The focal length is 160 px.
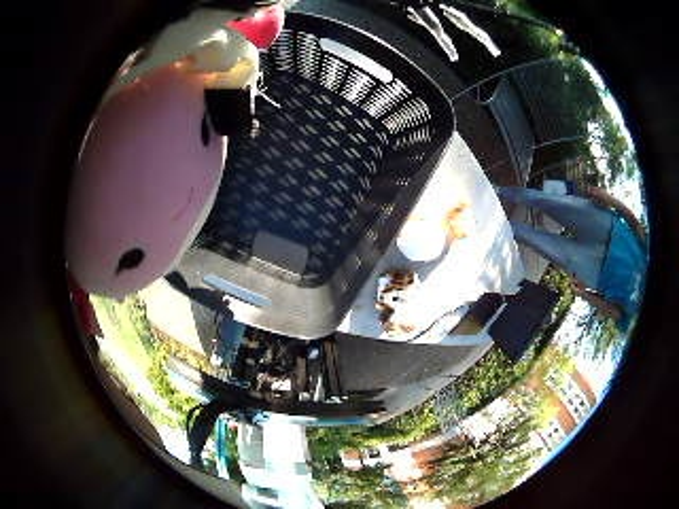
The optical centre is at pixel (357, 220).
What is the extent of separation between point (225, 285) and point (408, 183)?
403 mm

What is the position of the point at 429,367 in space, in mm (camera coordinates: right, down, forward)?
(1083, 1928, 1704)

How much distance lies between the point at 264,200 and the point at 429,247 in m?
0.295

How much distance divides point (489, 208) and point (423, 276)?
302 mm

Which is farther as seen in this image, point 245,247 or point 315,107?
point 245,247

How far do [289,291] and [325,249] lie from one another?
10.0 cm

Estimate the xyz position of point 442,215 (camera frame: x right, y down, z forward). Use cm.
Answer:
(21.1, -4.4, 35.0)

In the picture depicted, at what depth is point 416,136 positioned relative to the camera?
8.10 inches

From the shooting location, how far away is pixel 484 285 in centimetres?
51.0

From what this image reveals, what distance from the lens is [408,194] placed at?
6.99 inches

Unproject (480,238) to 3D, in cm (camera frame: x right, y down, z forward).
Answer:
(39.5, 1.5, 41.7)

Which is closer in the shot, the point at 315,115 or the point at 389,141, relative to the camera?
the point at 315,115

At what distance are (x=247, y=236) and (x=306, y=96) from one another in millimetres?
262

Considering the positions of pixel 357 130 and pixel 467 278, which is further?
pixel 467 278

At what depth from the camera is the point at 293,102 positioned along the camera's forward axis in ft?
0.665

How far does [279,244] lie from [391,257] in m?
0.234

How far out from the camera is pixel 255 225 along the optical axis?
253 millimetres

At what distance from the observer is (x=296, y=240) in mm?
279

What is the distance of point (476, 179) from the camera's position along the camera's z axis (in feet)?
1.156

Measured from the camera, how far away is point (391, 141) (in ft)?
0.832

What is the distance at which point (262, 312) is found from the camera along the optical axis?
188 millimetres

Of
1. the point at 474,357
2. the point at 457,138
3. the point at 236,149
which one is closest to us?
the point at 236,149

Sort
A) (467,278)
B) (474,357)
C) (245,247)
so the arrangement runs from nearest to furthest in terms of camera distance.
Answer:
(245,247) < (467,278) < (474,357)
